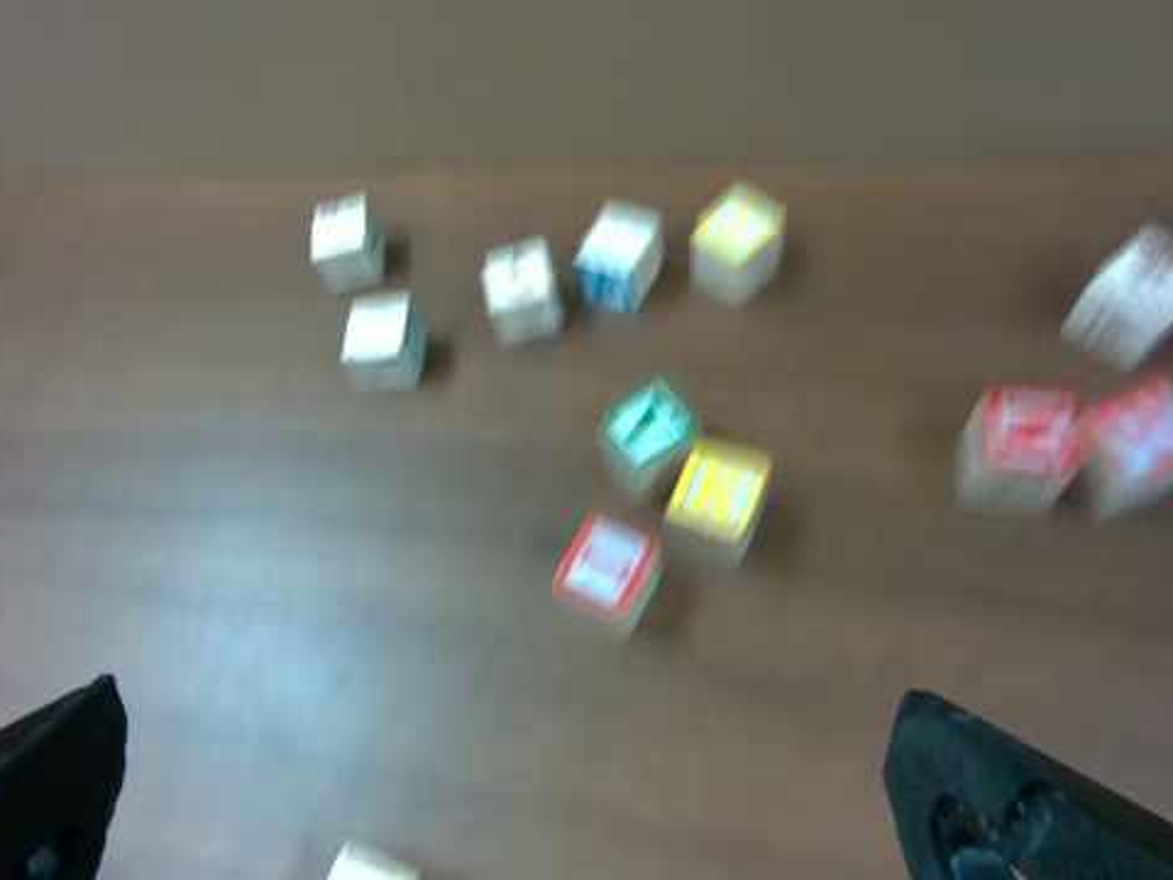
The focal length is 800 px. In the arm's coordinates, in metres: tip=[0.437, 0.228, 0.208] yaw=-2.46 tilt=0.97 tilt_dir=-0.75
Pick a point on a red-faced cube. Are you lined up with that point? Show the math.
Red-faced cube: pixel (1152, 436)
Where the gripper would land, going straight down: (634, 840)
Error right in the image ≈ 0.193 m
Error up in the image ≈ 0.123 m
Image right, in the arm's axes = (cos(yaw), sin(yaw)) = (cos(-2.46), sin(-2.46)) = (-0.777, -0.630)
Image up, in the arm's axes = (-sin(yaw), cos(yaw)) = (0.630, -0.777)
Move = error right · image right + error up · image up = 0.193 · (-0.777, -0.630) + 0.123 · (0.630, -0.777) = (-0.072, -0.217) m
Goal = tip + move = (0.437, 0.228) + (-0.072, -0.217) = (0.365, 0.011) m
Length of the move = √((-0.072)² + (-0.217)²) = 0.229 m
Lined up (within 0.02 m)? 0.229 ≥ 0.02, so no
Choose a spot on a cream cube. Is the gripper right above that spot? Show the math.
Cream cube: pixel (521, 270)
Where the gripper would land, going straight down: (634, 840)
Error right in the image ≈ -0.032 m
Error up in the image ≈ 0.242 m
Image right, in the arm's axes = (cos(yaw), sin(yaw)) = (cos(-2.46), sin(-2.46)) = (-0.777, -0.630)
Image up, in the arm's axes = (-sin(yaw), cos(yaw)) = (0.630, -0.777)
Move = error right · image right + error up · image up = -0.032 · (-0.777, -0.630) + 0.242 · (0.630, -0.777) = (0.177, -0.168) m
Goal = tip + move = (0.437, 0.228) + (0.177, -0.168) = (0.614, 0.060) m
Length of the move = √(0.177² + (-0.168)²) = 0.244 m
Lined up (within 0.02 m)? 0.244 ≥ 0.02, so no
